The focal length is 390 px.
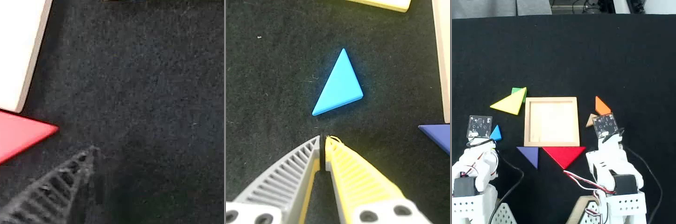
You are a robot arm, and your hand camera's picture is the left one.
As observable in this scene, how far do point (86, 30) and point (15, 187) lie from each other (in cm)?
5.8

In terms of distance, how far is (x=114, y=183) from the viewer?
0.132 m

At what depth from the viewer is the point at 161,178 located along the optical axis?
132 millimetres

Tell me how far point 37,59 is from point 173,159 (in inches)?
2.27

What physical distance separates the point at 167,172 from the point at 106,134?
0.024 m

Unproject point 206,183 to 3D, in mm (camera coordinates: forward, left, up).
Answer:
(132, -32, -24)

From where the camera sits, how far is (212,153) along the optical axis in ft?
0.434

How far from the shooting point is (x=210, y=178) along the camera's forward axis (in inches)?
5.18

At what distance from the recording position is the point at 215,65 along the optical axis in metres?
0.135

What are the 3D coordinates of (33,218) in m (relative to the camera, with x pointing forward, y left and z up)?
(0.101, 0.020, -0.027)

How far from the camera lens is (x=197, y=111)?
0.437 ft

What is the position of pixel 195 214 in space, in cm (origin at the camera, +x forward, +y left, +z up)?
(13.1, -2.8, -3.4)

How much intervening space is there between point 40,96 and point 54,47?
18 millimetres

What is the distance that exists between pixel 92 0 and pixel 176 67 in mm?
37

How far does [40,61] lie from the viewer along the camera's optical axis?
0.135m

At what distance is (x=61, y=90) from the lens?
134mm

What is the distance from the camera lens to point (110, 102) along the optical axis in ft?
0.439
